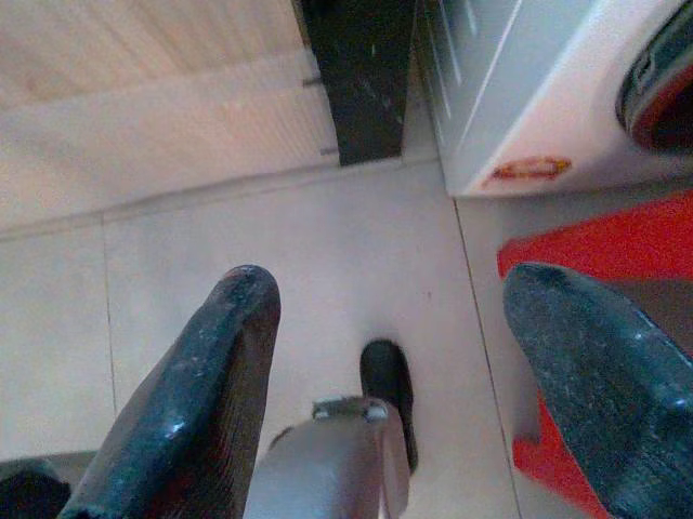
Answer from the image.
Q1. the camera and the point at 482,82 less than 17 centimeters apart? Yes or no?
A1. no

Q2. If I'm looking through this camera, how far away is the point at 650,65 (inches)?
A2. That's 10.5 inches.

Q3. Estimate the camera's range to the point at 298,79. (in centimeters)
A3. The point at 298,79 sits about 44.3 centimeters away.

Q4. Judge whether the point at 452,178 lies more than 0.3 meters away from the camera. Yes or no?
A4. yes

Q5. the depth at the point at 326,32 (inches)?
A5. Roughly 15.1 inches from the viewpoint.

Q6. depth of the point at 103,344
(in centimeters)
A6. Maybe 69.9 centimeters.

